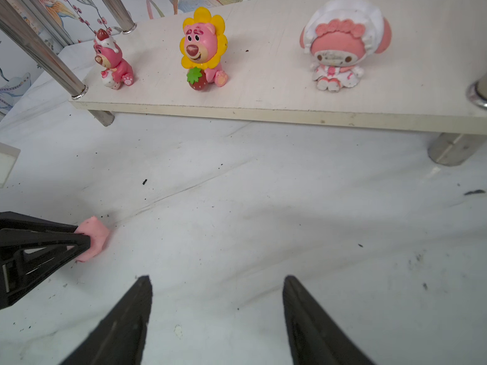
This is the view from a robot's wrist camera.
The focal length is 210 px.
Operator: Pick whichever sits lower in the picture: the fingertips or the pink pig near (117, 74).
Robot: the fingertips
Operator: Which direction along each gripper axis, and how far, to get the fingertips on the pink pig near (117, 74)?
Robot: 12.8 centimetres to the left, 6.5 centimetres up, 24.6 centimetres forward
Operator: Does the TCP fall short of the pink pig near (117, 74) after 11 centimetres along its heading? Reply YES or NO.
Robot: YES
